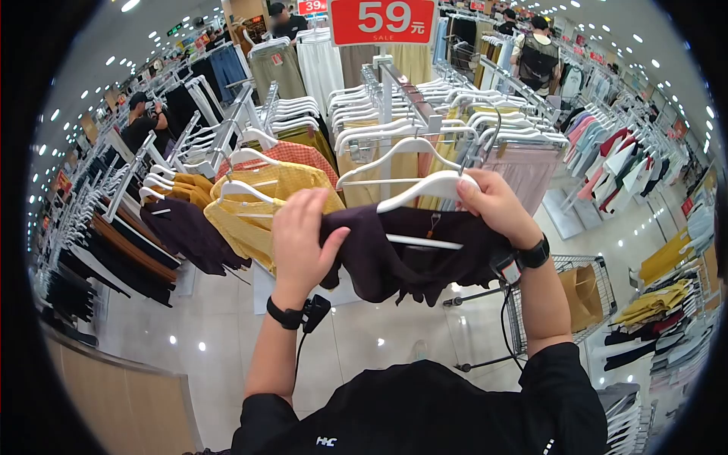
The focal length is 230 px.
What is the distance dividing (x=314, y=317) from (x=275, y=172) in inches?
16.31

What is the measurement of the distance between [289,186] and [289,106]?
523mm

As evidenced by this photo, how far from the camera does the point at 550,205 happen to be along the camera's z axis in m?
1.94

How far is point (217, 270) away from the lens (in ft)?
3.22

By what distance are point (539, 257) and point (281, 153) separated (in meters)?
0.69

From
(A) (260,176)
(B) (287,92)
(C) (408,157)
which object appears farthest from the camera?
(B) (287,92)

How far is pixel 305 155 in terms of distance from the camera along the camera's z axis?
655 mm

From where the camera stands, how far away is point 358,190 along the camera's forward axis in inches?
45.85

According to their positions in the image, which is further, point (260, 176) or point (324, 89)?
point (324, 89)

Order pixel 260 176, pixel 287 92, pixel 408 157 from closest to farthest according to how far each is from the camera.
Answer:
1. pixel 260 176
2. pixel 408 157
3. pixel 287 92

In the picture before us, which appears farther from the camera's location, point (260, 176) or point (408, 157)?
point (408, 157)

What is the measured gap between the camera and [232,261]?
3.136 feet

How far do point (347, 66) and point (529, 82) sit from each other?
175.9 centimetres

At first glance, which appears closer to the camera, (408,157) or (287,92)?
(408,157)

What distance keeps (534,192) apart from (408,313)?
109.8cm

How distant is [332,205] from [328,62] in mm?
1693

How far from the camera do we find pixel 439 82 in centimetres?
100.0

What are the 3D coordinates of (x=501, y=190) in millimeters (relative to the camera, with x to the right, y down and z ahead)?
(156, -46, 265)

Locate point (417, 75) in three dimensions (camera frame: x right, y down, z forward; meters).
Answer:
(0.359, -1.423, 1.842)

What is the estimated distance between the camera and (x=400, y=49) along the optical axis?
1584 mm

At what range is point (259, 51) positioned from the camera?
134.4cm

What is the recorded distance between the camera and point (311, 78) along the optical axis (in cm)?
171.7

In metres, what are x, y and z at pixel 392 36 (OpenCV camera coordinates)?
(0.036, -0.513, 0.473)
